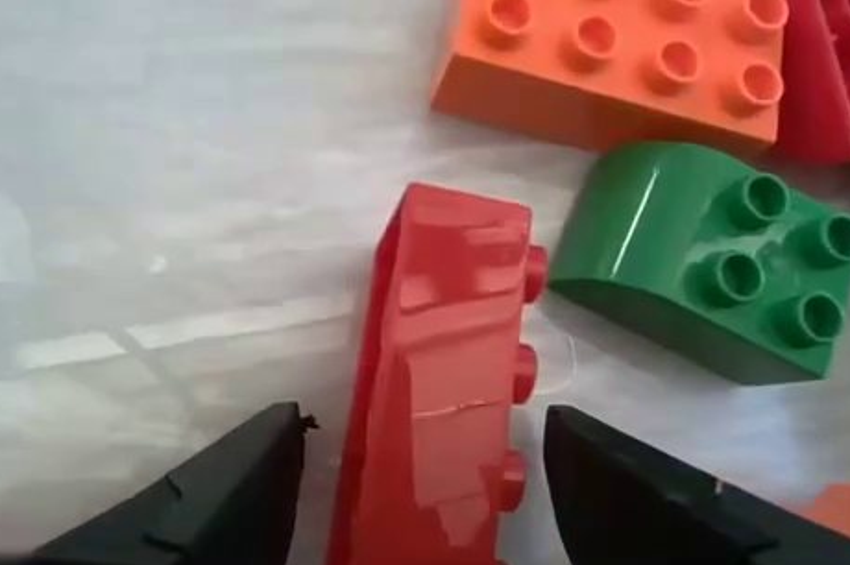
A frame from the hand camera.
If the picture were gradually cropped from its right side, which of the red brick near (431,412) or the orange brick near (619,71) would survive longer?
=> the red brick
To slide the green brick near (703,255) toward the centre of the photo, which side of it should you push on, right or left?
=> right
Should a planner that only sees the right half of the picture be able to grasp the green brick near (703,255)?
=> yes
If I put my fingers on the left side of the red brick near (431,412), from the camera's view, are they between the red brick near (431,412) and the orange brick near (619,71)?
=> no
